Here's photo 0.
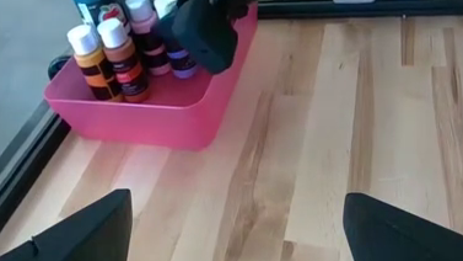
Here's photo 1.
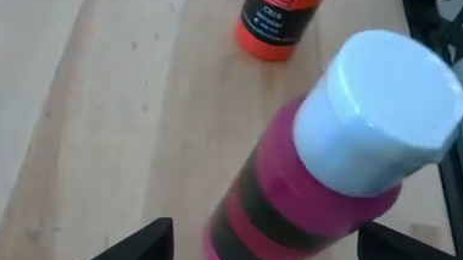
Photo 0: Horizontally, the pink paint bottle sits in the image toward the left.
